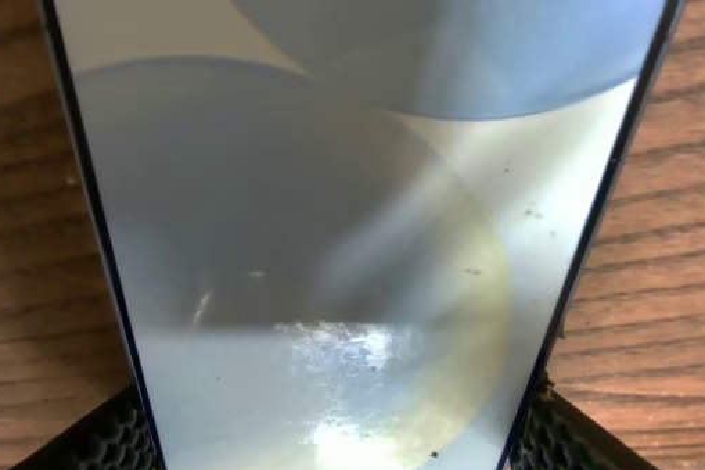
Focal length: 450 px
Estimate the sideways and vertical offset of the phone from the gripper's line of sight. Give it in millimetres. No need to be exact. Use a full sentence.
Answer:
The in-plane displacement between the gripper axis and the phone amounts to 6 millimeters to the right and 56 millimeters up.
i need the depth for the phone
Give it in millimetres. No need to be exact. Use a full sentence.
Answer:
The phone has a depth from the camera of 64 millimeters.
